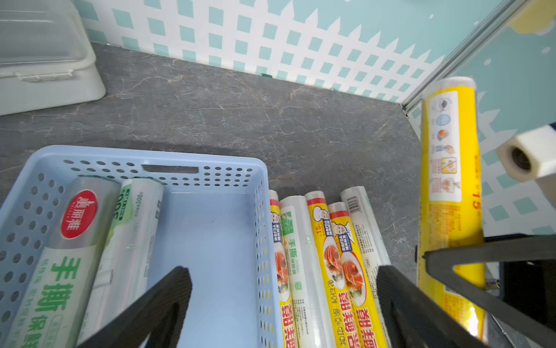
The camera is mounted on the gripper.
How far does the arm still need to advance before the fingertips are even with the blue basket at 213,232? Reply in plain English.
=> The gripper's remaining advance to be level with the blue basket at 213,232 is 15.7 centimetres.
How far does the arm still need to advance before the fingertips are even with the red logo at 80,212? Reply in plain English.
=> The gripper's remaining advance to be level with the red logo at 80,212 is 11.3 centimetres.
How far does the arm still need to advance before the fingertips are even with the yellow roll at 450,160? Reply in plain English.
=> The gripper's remaining advance to be level with the yellow roll at 450,160 is 7.7 centimetres.
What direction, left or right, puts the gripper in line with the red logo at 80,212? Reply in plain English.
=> Relative to my fingers, the red logo at 80,212 is on my left.
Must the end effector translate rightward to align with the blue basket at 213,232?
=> No.
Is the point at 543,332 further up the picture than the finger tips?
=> No.
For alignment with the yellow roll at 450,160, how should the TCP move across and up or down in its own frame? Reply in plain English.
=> The alignment correction needed for the yellow roll at 450,160 in the tool frame is 13.4 centimetres right and 2.5 centimetres up.
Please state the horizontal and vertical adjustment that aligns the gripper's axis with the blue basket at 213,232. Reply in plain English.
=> Aligning the claw with the blue basket at 213,232 in the tool frame takes 10.0 centimetres left and 12.3 centimetres down.
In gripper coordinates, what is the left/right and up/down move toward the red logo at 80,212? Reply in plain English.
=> The in-plane displacement from the gripper axis to the red logo at 80,212 amounts to 22.6 centimetres left and 5.2 centimetres down.
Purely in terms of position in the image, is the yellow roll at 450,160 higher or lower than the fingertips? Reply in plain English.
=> The yellow roll at 450,160 is higher in the image.
